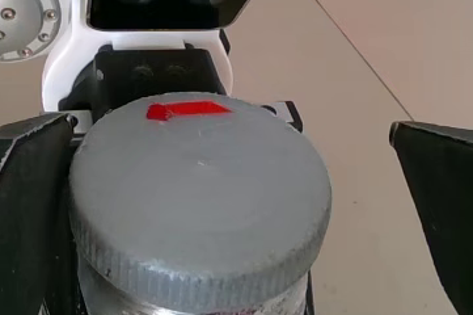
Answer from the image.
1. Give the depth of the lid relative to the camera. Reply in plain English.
From where the picture was taken, the lid is about 87mm away.
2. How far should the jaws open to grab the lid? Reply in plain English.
For the lid, the width is 43mm.
